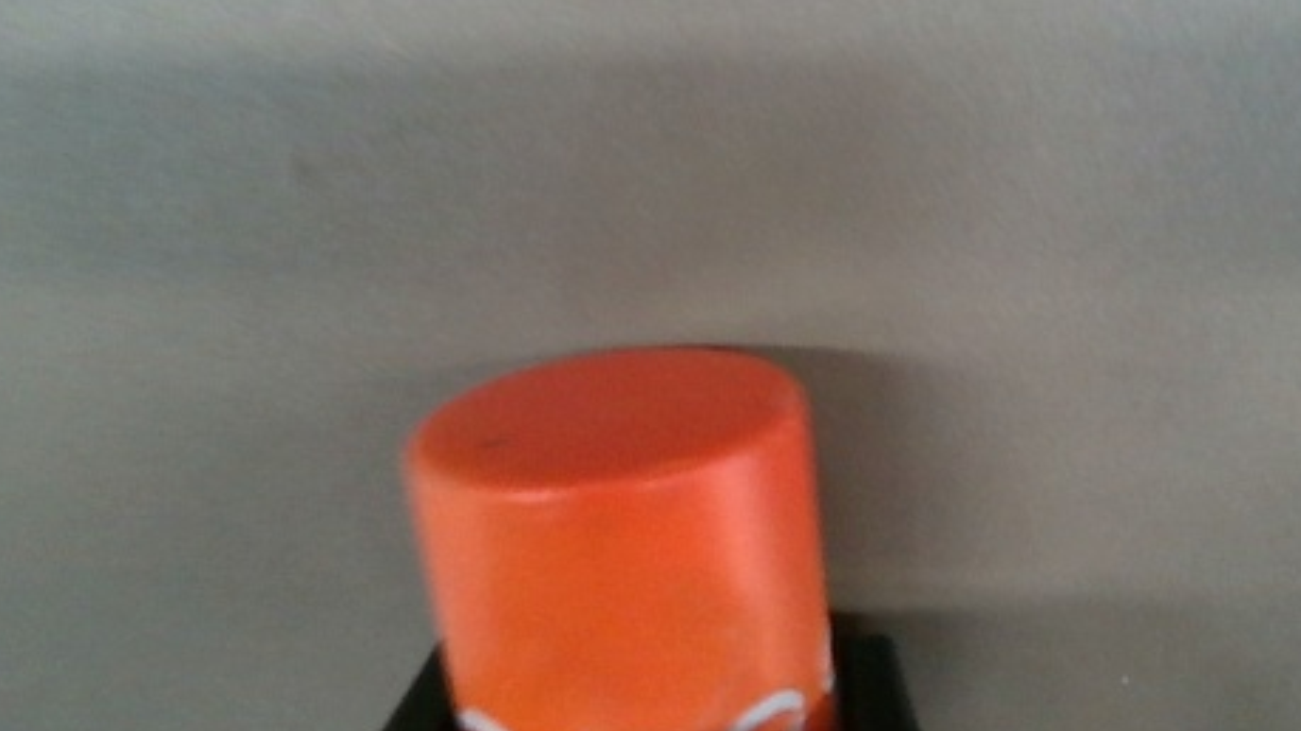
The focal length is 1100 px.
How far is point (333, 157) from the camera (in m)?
0.145
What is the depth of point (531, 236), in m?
0.146
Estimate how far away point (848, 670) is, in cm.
14.6
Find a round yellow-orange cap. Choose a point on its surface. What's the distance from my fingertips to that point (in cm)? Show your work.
Where the fingertips would meet: pixel (665, 694), depth: about 16.4 cm
Round yellow-orange cap: pixel (616, 500), depth: about 11.3 cm
Forward = object depth - fingertip depth = 11.3 - 16.4 = -5.1 cm
Right of the fingertips: about -0.2 cm
Down from the fingertips: about -3.9 cm
Total distance = sqrt(forward^2 + right^2 + down^2) = sqrt((-5.1)^2 + (-0.2)^2 + (-3.9)^2) = 6.4 cm
